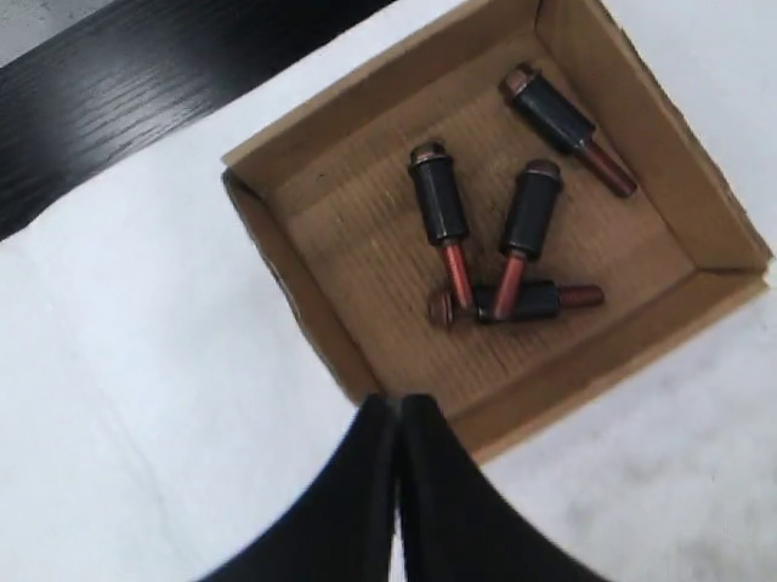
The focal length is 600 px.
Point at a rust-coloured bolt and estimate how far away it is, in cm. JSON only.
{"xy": [556, 120], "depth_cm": 24.8}
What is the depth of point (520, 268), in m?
0.241
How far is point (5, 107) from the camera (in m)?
0.271
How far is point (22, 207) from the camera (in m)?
0.270
